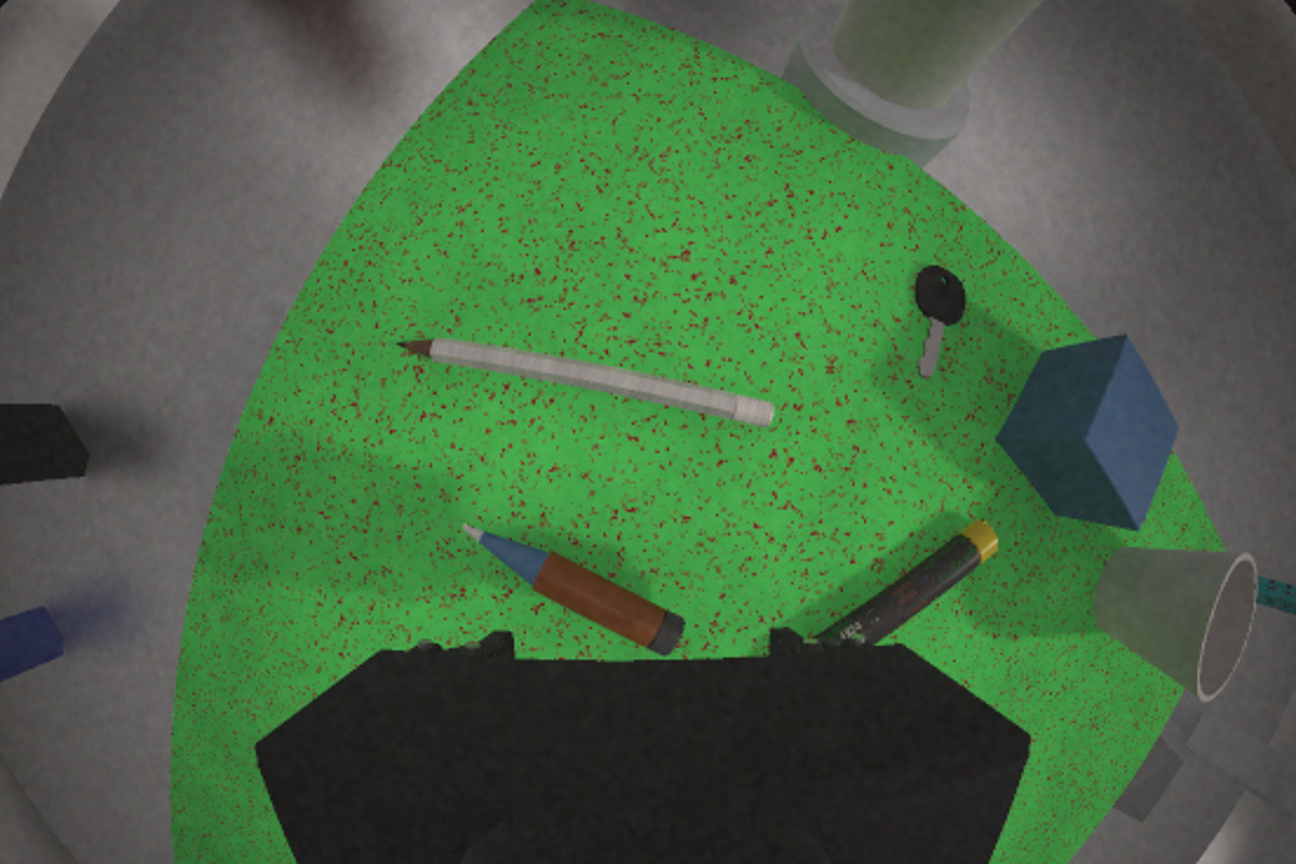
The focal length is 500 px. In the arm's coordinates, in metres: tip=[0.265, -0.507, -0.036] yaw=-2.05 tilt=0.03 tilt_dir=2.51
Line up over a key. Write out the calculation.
Key: at (937, 311)
Going straight down, the gripper lands at: (641, 632)
Offset right in the image: about 0.125 m
Offset up in the image: about 0.124 m
Image right, in the arm's axes = (cos(yaw), sin(yaw)) = (cos(-2.05), sin(-2.05)) = (-0.461, -0.887)
Image up, in the arm's axes = (-sin(yaw), cos(yaw)) = (0.887, -0.461)
Move = offset right * image right + offset up * image up = 0.125 * (-0.461, -0.887) + 0.124 * (0.887, -0.461) = (0.052, -0.168) m
Target = tip + move = (0.265, -0.507) + (0.052, -0.168) = (0.317, -0.675) m
Distance to move = sqrt(0.052^2 + (-0.168)^2) = 0.176 m
Lined up to begin with (within 0.02 m)? 0.176 >= 0.02, so no
